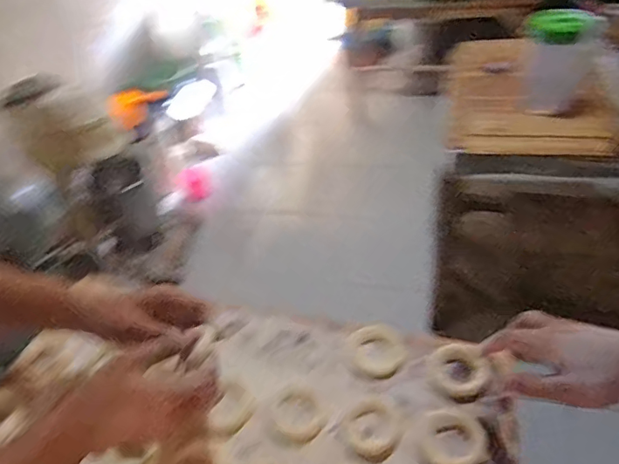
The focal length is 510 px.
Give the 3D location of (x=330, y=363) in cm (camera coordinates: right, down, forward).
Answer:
(2.5, 15.7, 60.7)

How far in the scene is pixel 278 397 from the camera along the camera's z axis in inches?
22.75

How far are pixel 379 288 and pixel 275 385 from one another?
1.79m

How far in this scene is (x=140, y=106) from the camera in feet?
7.74

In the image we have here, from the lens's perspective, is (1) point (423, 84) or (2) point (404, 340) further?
(1) point (423, 84)

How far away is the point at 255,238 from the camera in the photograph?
2.41 meters

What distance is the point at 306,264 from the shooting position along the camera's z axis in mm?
2475

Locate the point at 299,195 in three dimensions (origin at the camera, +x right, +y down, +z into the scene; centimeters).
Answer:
(-4.8, -18.2, 254.3)

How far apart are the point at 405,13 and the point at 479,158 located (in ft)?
4.64

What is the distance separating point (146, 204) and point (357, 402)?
1.69 metres

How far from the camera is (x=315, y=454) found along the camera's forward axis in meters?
0.53

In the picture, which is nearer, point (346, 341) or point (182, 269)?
point (346, 341)

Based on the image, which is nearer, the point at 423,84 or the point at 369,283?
the point at 369,283

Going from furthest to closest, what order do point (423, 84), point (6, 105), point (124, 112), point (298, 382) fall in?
point (423, 84) > point (124, 112) > point (6, 105) > point (298, 382)

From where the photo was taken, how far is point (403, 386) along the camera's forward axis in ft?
1.88

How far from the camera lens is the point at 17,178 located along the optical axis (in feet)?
7.36

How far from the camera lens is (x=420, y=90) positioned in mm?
2764

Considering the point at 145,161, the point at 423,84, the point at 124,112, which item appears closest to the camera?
the point at 145,161

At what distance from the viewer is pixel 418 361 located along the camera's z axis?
58.8 centimetres

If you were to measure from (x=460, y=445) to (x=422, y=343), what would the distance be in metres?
0.13

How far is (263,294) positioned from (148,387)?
6.421 ft

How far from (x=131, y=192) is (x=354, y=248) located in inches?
39.88

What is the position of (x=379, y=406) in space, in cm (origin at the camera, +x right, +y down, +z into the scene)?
(7.7, 19.3, 56.4)
